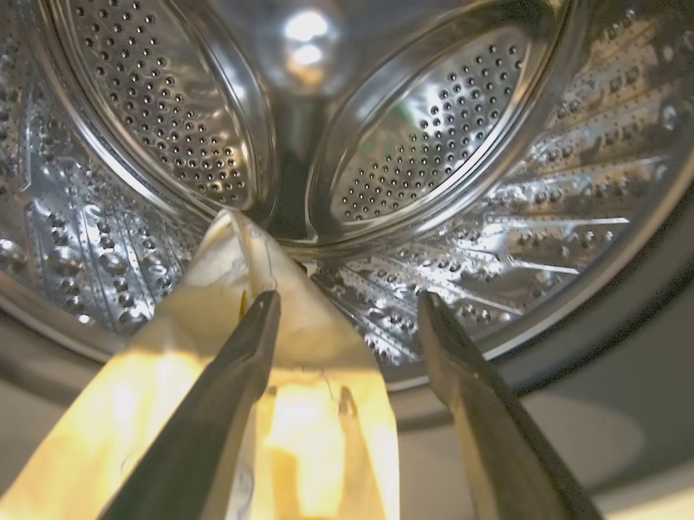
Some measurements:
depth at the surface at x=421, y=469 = 0.173m
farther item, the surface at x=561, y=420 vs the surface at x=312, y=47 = The surface at x=312, y=47
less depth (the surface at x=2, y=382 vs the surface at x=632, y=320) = The surface at x=632, y=320
